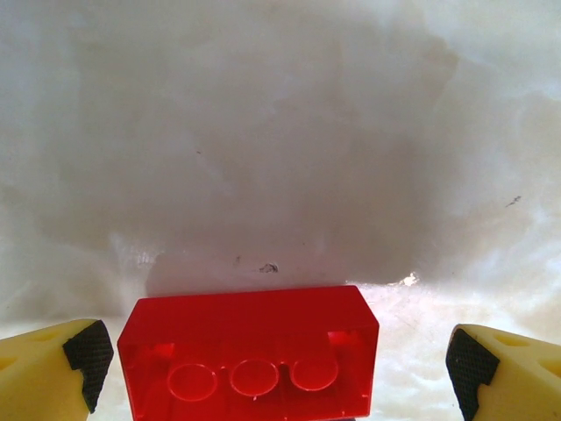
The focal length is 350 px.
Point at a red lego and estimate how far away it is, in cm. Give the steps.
Position in the image: (250, 351)
Edges: (122, 363), (375, 351)
Apparent size = √((375 − 122)² + (363 − 351)²) = 253 px
Real size ≈ 6.5 cm
Distance from the camera = focal length × real size / apparent size = 350 × 6.5 / 253 = 9.0 cm
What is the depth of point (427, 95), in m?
0.091
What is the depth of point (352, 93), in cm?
9.0
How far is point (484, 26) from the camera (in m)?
0.087
